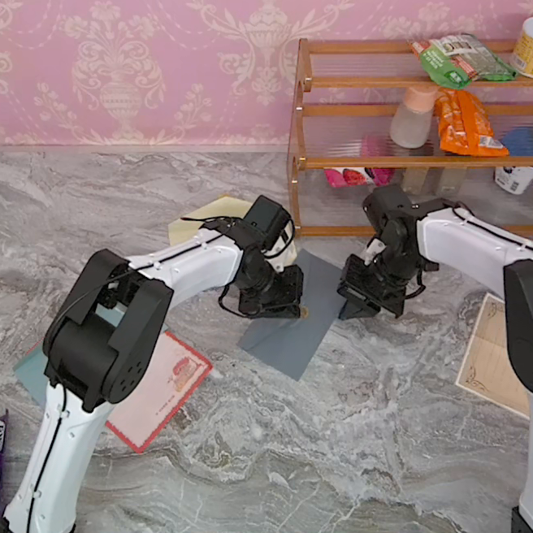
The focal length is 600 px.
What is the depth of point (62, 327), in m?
0.594
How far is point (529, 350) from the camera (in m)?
0.564
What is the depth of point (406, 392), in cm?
90.9
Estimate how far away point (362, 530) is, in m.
0.794
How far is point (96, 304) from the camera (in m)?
0.591
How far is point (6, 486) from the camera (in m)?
0.831
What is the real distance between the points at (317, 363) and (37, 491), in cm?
46.1
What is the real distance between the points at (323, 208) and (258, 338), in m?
0.300
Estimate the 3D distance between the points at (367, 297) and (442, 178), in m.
0.338
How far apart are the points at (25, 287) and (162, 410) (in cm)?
32.8
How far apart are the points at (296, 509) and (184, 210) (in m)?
0.538
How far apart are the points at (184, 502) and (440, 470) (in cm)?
35.6
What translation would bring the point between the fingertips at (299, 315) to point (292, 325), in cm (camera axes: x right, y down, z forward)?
-1.3, 1.4, -1.0
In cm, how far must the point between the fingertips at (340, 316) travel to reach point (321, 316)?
3.2
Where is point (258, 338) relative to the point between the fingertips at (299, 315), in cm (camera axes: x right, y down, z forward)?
-6.7, 3.2, -2.3
